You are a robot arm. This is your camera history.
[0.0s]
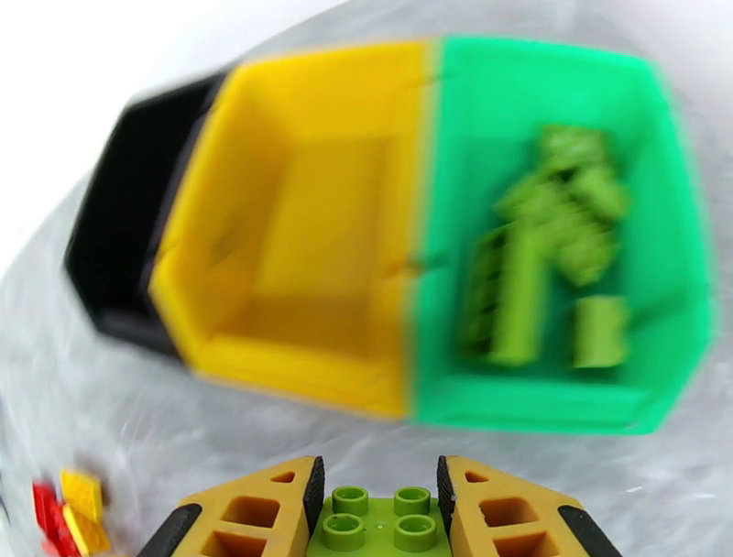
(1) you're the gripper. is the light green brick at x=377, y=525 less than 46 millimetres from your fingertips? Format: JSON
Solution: {"answer": true}
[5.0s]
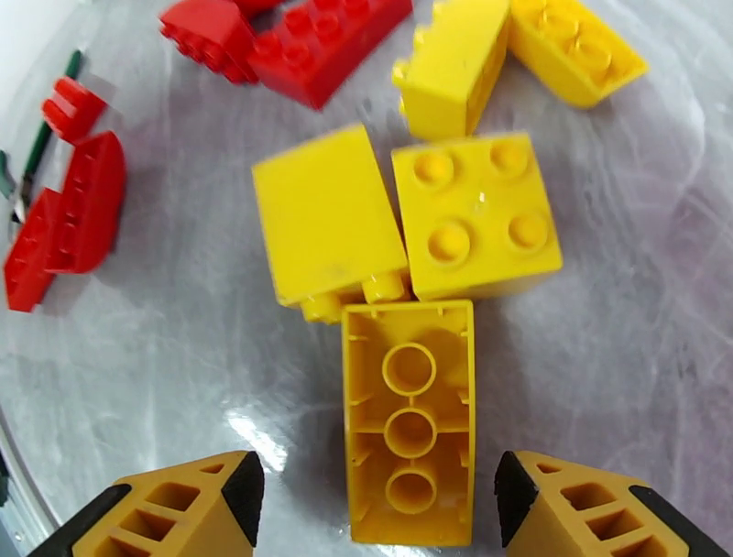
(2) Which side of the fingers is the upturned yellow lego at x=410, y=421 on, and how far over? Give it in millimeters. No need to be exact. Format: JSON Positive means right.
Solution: {"right_mm": 6}
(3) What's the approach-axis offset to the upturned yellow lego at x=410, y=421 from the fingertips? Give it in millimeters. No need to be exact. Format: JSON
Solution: {"answer_mm": 8}
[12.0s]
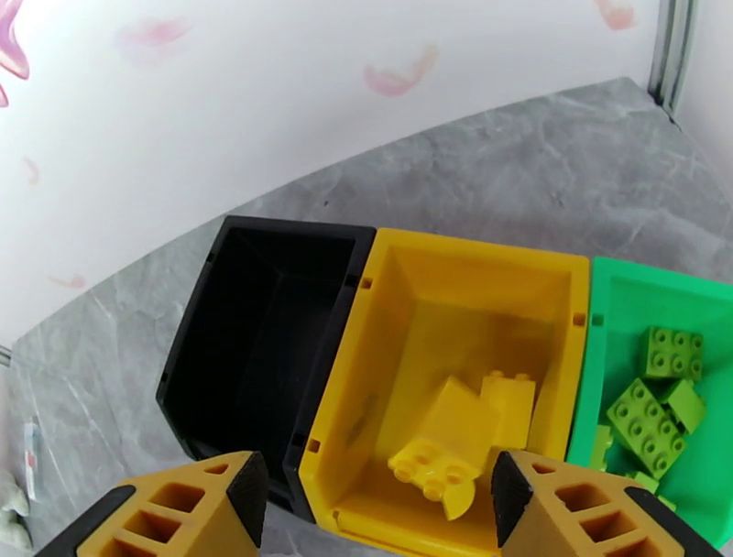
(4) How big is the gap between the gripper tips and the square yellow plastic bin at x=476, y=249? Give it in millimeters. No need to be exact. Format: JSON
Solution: {"answer_mm": 136}
